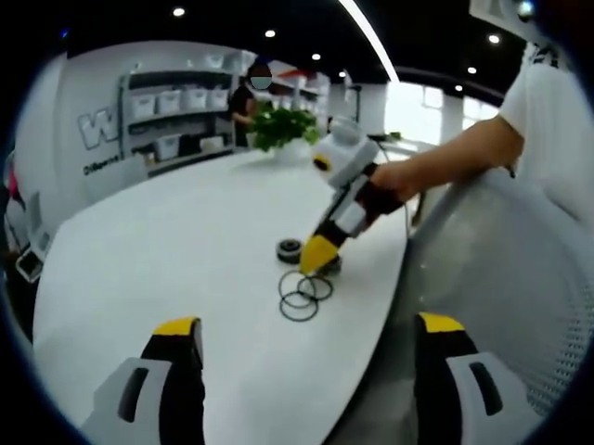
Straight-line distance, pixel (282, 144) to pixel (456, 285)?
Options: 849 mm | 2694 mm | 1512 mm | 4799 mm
849 mm
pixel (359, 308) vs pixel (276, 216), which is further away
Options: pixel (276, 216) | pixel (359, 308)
pixel (276, 216)
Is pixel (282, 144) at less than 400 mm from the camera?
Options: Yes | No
No
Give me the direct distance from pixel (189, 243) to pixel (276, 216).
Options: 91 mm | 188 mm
188 mm
